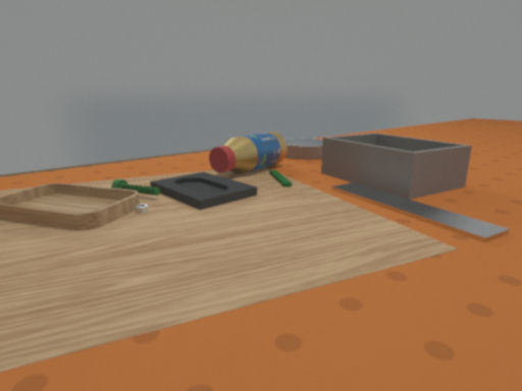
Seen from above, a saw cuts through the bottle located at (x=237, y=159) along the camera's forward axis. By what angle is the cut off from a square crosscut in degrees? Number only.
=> 54
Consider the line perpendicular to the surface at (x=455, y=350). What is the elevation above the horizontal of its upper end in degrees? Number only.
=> 90
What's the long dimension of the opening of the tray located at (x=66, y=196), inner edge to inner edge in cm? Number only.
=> 10.1
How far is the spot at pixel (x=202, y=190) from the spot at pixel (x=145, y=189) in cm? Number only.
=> 5.4
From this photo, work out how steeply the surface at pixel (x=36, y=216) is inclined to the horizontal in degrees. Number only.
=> 90
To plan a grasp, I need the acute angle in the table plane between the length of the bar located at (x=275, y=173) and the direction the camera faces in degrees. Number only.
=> 13
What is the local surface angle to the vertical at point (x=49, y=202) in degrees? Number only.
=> 90
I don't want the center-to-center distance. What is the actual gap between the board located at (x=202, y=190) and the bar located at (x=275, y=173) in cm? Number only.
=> 4.1
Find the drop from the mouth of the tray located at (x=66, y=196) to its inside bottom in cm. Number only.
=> 1.0
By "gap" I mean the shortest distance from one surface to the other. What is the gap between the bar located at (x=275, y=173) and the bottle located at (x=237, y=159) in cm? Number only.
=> 1.4
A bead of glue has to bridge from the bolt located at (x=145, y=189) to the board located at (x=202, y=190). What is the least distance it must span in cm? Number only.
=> 0.8
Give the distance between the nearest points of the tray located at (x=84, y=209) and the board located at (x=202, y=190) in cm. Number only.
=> 3.3
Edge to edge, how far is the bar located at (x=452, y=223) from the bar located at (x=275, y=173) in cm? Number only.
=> 4.1
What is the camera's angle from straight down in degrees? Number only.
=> 74
